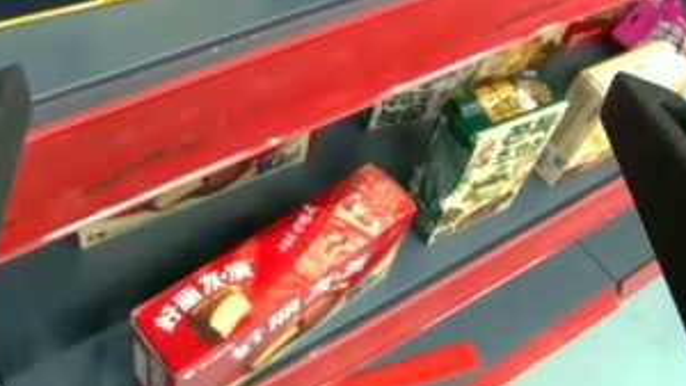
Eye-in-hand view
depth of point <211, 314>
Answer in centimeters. 51.4 cm
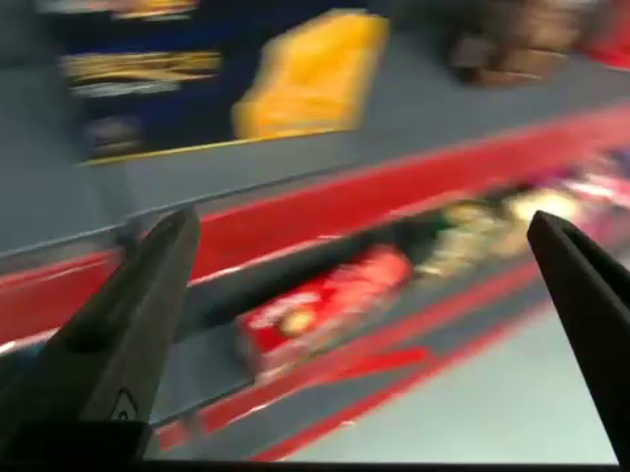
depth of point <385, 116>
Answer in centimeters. 29.6 cm
